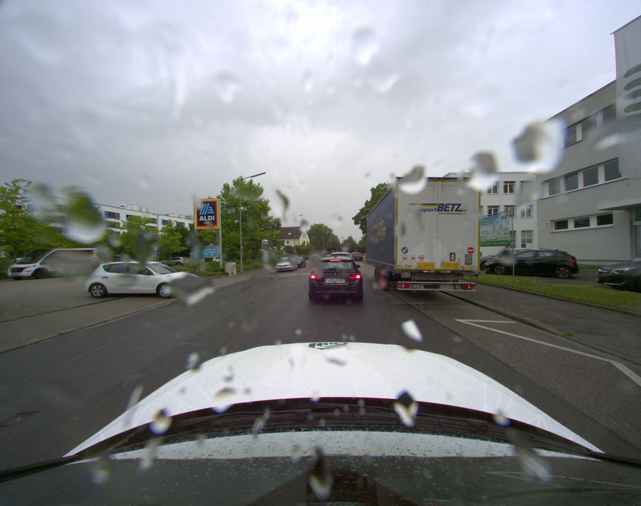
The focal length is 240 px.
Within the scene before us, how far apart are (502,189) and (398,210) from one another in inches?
1482

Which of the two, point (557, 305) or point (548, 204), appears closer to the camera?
point (557, 305)

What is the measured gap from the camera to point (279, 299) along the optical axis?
809cm

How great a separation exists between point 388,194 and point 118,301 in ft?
33.9

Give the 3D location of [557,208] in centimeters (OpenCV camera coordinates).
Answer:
(1948, -356, 2011)

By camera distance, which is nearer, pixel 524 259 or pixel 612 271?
pixel 612 271

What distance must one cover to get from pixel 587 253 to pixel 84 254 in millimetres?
45187

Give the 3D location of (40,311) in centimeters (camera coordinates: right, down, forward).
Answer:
(-857, 179, 722)

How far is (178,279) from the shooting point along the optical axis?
9.97m

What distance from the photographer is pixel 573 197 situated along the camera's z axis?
18.8m

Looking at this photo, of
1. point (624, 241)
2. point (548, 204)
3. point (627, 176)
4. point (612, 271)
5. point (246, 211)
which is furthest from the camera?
point (246, 211)

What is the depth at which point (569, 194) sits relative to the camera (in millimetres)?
19120

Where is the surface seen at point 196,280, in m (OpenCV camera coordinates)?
(-5.70, 1.25, 10.61)

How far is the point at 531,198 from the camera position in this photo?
116ft

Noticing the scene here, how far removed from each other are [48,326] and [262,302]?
512 cm

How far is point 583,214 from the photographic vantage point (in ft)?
59.6

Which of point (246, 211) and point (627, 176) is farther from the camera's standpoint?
point (246, 211)

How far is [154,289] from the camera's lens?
9.73m

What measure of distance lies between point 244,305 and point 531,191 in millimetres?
44947

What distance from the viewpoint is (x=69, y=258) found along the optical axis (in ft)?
77.9

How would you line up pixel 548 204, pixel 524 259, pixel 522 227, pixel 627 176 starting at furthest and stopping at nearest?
1. pixel 522 227
2. pixel 548 204
3. pixel 524 259
4. pixel 627 176

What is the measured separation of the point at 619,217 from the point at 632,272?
13.3 metres

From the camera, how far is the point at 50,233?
939 inches
